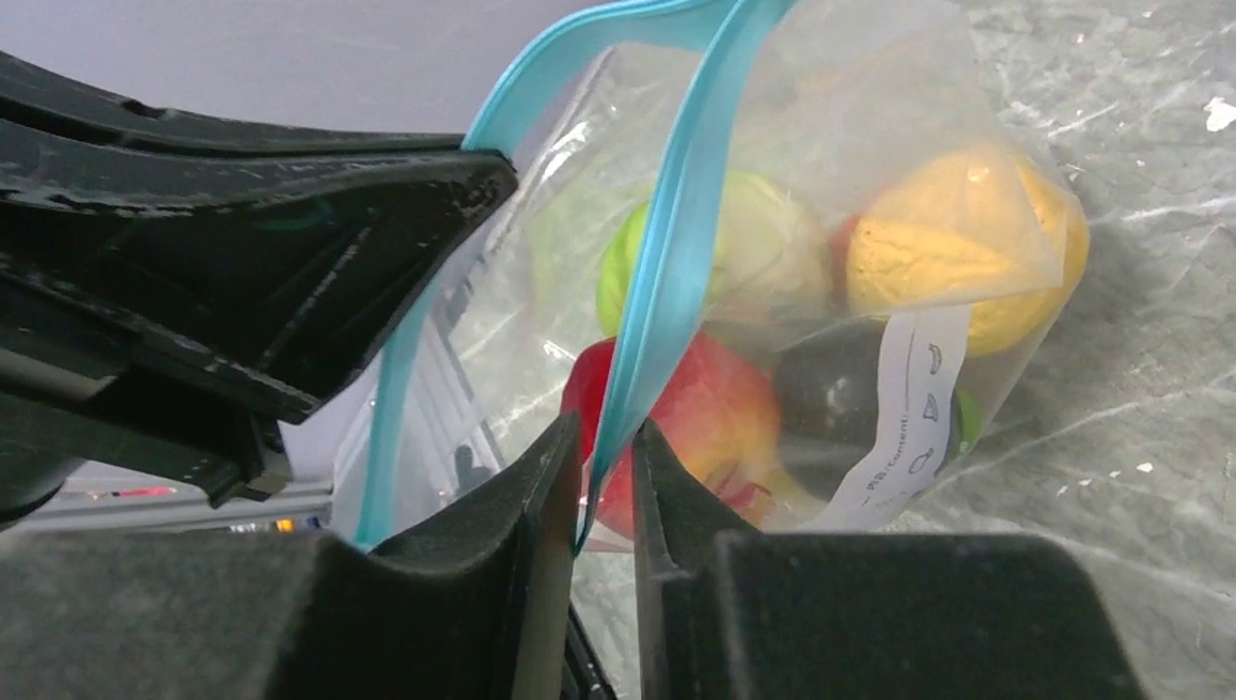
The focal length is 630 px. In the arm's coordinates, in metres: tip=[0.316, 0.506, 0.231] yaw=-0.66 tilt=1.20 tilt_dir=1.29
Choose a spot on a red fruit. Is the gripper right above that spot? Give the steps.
Red fruit: pixel (714, 411)
Spot straight below the gripper: (790, 436)
Offset right in the picture ≈ -0.008 m
Offset up in the picture ≈ 0.007 m
Picture right, in the arm's axes = (cos(yaw), sin(yaw)) = (cos(-0.66), sin(-0.66)) = (0.790, -0.613)
Picture up, in the arm's axes = (-sin(yaw), cos(yaw)) = (0.613, 0.790)
Move = offset right * picture right + offset up * picture up = -0.008 * (0.790, -0.613) + 0.007 * (0.613, 0.790) = (-0.002, 0.010) m
New position = tip + move = (0.316, 0.506) + (-0.002, 0.010) = (0.314, 0.516) m
Distance to move = sqrt((-0.002)^2 + 0.010^2) = 0.010 m
Lined up (within 0.02 m)? 0.010 < 0.02, so yes
